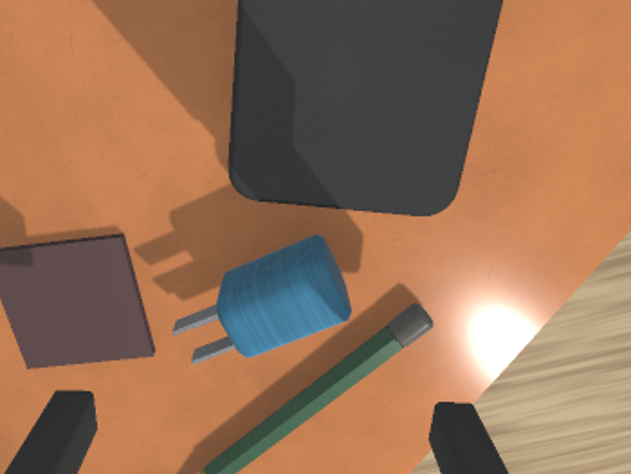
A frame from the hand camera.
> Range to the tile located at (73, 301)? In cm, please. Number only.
16.4
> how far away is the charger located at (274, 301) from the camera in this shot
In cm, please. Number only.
14.0
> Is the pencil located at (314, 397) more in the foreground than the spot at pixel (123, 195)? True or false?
false
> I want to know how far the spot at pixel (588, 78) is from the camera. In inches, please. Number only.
5.7
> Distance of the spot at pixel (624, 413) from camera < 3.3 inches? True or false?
false
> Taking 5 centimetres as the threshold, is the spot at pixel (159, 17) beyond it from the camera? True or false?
true
